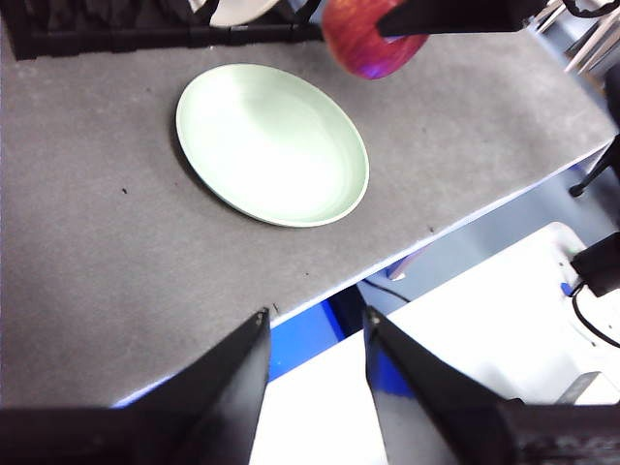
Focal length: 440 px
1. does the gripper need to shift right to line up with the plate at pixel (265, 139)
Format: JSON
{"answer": false}
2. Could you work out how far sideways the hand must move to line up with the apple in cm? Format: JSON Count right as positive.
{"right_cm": 3.9}
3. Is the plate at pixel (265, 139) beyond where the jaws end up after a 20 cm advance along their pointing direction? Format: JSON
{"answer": true}
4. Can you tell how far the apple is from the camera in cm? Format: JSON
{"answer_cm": 33.0}
